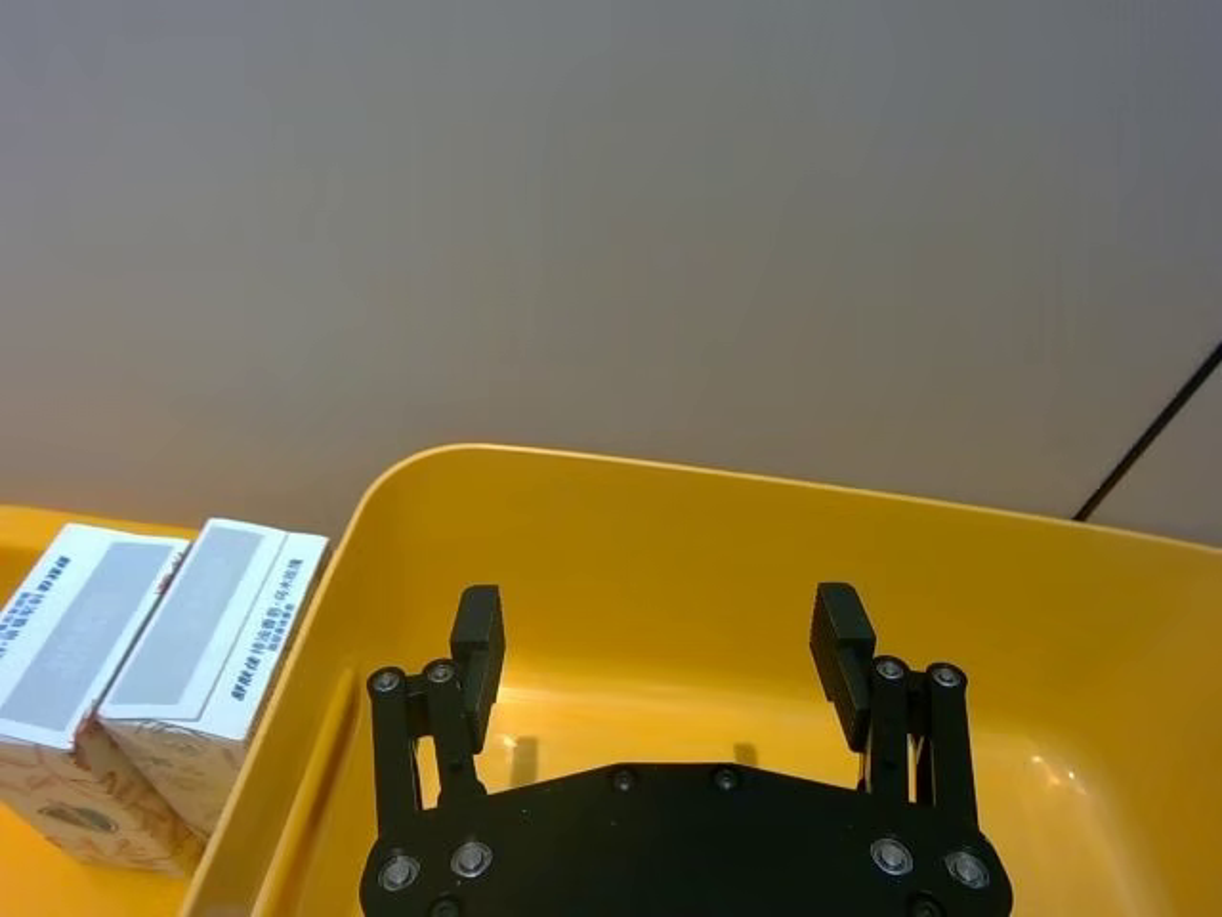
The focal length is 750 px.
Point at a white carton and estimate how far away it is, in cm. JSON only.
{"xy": [180, 707], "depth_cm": 17.6}
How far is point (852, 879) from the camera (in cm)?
10.7
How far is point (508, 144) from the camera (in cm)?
17.0
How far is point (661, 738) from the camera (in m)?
0.296
